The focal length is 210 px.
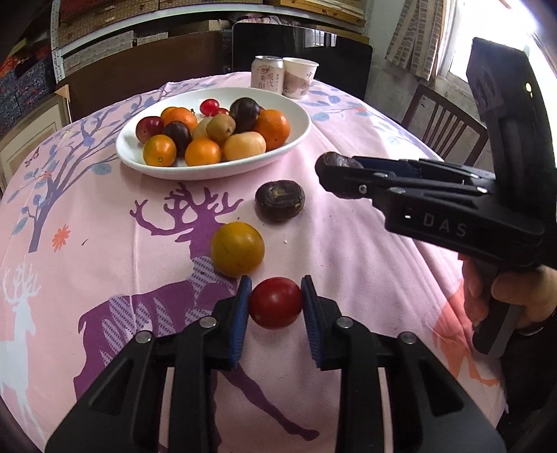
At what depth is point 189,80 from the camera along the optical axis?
0.43m

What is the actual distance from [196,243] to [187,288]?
39 mm

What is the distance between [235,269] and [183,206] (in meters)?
0.09

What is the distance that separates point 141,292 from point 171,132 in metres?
0.16

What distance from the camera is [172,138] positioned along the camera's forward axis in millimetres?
193

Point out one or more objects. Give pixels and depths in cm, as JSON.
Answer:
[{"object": "plate", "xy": [212, 171], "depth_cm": 17.3}]

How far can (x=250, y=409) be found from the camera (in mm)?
96

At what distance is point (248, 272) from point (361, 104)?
440 mm

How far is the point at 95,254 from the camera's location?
141 mm

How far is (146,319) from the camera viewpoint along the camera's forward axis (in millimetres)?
121

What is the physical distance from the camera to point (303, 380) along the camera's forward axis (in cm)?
11.0

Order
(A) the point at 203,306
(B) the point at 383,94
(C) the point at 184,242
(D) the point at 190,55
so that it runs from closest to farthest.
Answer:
(A) the point at 203,306 → (C) the point at 184,242 → (D) the point at 190,55 → (B) the point at 383,94

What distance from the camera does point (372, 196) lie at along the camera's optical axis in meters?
0.11

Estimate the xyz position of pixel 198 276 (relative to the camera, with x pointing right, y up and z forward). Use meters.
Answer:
(-0.056, -0.034, 0.147)

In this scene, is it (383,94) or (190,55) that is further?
(383,94)

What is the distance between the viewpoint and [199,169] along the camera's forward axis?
0.16 metres

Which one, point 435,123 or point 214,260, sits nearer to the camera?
point 214,260

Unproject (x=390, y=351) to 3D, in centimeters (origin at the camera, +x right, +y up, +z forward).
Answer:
(4.3, -4.5, 6.2)
